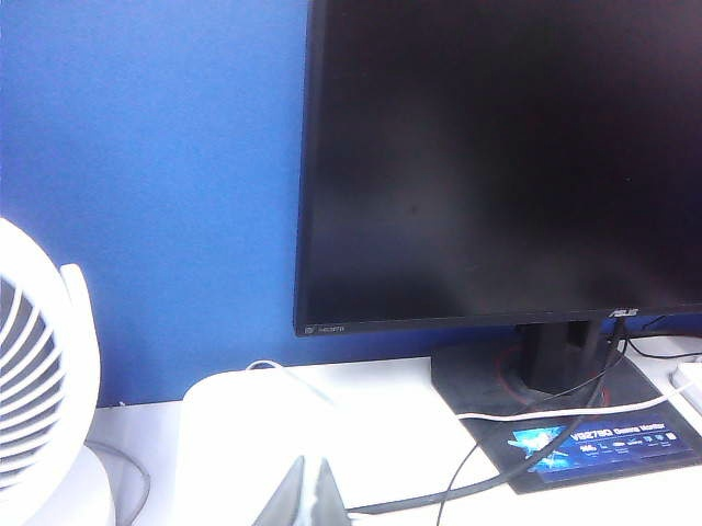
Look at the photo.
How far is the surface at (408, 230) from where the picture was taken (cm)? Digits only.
37.4
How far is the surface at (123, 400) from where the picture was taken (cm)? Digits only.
56.8
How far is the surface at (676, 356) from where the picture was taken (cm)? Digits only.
66.9
